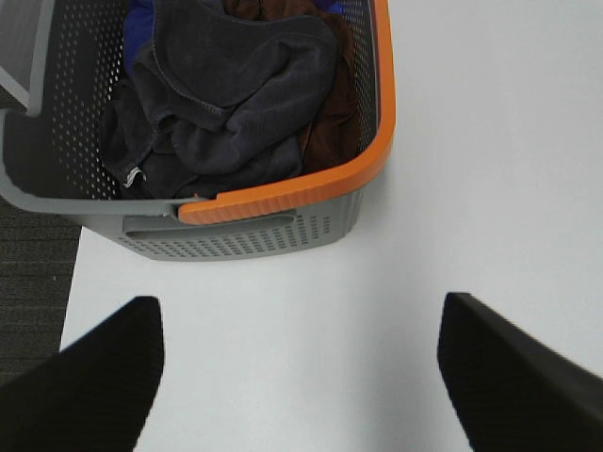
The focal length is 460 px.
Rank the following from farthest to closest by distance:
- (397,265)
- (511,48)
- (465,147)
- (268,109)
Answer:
1. (511,48)
2. (465,147)
3. (397,265)
4. (268,109)

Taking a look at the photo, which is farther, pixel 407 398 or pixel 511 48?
pixel 511 48

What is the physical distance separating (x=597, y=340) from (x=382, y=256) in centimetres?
19.9

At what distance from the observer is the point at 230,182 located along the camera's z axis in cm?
41.6

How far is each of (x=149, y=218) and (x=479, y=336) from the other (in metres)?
0.245

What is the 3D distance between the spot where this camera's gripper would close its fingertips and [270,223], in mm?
216

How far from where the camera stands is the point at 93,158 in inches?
16.87

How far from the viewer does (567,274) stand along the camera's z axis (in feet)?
1.433

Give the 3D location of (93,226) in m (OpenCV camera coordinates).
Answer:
(-0.147, 0.015, 0.333)

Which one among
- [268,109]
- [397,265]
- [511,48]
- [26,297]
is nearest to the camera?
[268,109]

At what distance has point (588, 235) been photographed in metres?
0.448

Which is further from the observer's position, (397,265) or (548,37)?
(548,37)

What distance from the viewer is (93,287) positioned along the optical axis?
46.5 centimetres

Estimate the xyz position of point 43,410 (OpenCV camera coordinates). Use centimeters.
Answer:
(-3.8, 3.0, 6.9)

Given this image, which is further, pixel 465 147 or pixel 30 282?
pixel 30 282

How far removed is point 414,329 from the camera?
16.89 inches

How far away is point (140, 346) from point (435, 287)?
1.239 ft

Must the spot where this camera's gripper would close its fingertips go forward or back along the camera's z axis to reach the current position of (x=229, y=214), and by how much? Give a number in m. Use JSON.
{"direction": "forward", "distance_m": 0.166}

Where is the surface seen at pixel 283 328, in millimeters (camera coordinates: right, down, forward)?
(-16, 116, 438)

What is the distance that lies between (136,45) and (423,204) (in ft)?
1.089

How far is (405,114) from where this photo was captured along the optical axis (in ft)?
1.675

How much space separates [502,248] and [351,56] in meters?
0.235

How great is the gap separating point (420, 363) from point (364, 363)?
0.050 metres

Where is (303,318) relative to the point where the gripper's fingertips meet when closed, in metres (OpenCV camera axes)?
(0.004, 0.075, 0.319)

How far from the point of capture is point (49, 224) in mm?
1290

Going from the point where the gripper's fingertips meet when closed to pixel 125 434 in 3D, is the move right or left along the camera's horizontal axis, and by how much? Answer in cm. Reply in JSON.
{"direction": "left", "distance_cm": 3.6}

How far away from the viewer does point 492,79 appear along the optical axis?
1.701 feet
